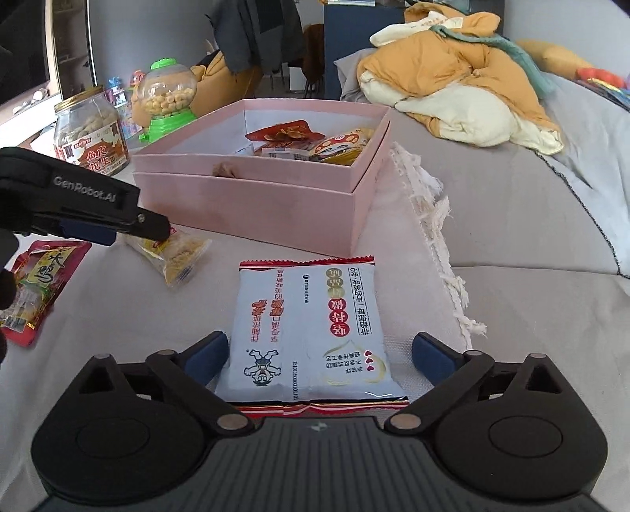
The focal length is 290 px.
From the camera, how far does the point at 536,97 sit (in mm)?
557

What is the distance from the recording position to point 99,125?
28.1 centimetres

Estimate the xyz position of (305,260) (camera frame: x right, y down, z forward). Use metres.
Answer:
(-0.010, -0.004, 0.196)

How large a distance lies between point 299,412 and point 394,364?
2.26 inches

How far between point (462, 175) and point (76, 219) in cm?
55.4

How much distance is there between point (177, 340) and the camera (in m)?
0.15

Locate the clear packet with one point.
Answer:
[173, 256]

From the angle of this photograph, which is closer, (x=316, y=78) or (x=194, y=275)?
(x=194, y=275)

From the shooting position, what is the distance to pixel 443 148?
1.835 ft

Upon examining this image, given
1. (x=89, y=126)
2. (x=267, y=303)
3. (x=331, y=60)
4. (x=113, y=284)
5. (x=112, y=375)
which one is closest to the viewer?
(x=112, y=375)

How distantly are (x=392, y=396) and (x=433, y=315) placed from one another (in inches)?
2.59

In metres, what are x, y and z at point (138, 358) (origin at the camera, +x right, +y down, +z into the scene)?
(-0.104, 0.053, 0.137)

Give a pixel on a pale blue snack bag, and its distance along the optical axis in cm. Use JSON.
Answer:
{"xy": [311, 331], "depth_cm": 13.6}

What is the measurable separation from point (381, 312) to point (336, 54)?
1.48 m

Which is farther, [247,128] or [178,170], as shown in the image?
[247,128]

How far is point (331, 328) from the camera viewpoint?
0.14 m

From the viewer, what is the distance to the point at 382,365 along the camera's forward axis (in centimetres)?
12.4

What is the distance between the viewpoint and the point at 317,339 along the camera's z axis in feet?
0.44

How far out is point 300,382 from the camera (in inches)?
4.63
